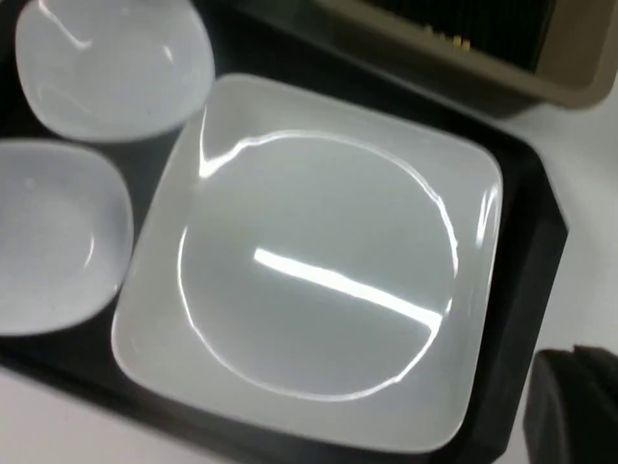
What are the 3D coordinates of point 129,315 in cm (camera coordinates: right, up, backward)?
(-11.1, -5.2, -37.4)

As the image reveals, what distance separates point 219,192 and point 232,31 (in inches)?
5.20

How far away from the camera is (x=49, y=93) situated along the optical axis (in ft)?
1.334

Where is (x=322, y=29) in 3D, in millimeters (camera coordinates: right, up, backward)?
(12, 163, -476)

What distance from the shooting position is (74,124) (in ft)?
1.321

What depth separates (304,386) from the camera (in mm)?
385

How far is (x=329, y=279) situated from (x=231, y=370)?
9.0 centimetres

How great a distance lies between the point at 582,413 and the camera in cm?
8.7

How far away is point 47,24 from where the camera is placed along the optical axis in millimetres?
417

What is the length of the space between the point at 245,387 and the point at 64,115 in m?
0.215

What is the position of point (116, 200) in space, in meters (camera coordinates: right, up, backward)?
(-0.122, 0.020, -0.386)

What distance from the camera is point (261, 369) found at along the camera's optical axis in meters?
0.385

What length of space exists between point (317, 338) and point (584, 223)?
0.778 feet

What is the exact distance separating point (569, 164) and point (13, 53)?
0.421 metres

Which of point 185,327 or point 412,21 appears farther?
point 412,21

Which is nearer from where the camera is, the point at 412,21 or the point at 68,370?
the point at 68,370

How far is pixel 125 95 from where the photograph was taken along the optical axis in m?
0.428

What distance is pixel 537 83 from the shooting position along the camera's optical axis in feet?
1.253

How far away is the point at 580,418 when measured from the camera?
86mm

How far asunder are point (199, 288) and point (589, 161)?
33.1 centimetres
